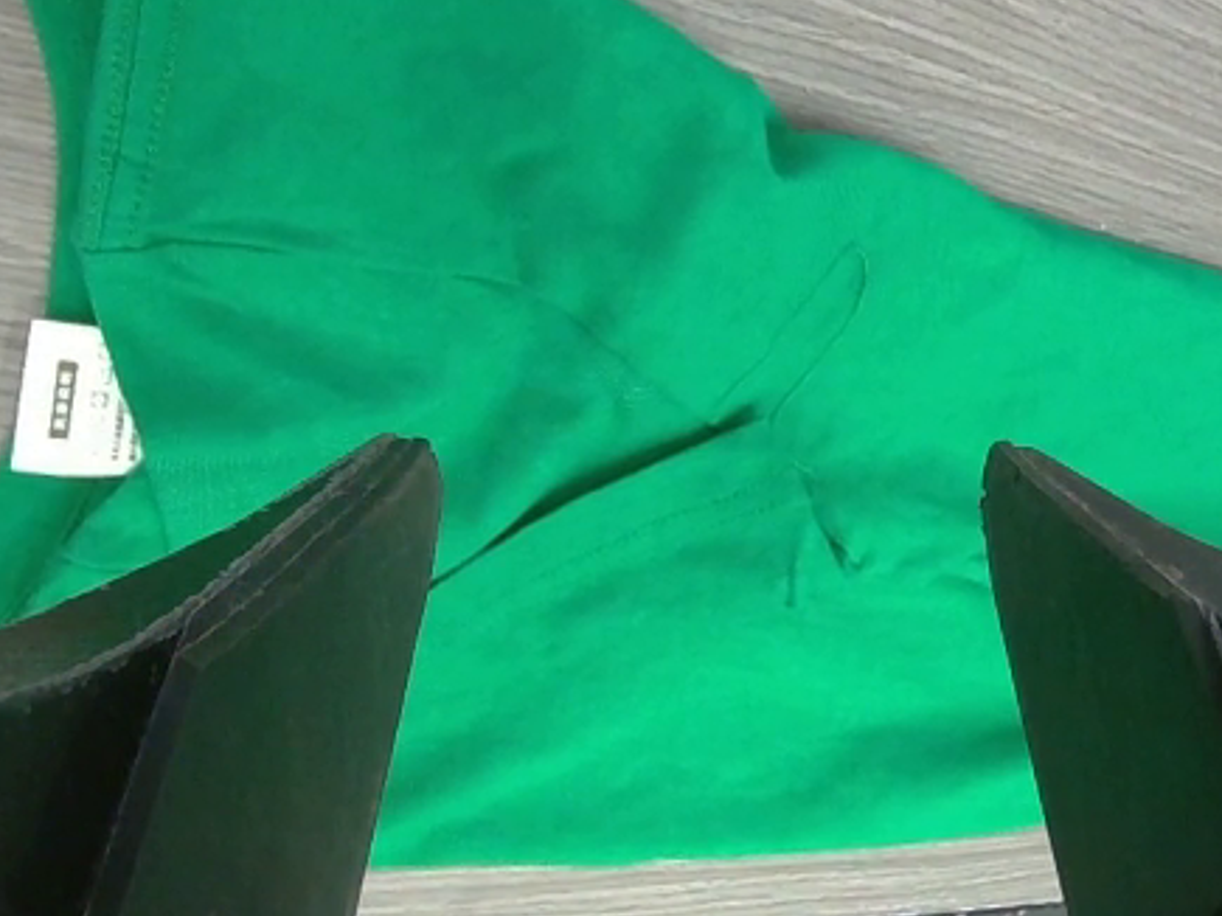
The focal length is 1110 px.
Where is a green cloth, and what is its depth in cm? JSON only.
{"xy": [403, 181], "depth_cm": 22.6}
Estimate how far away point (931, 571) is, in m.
0.320
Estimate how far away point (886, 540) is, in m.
0.304
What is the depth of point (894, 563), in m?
0.308
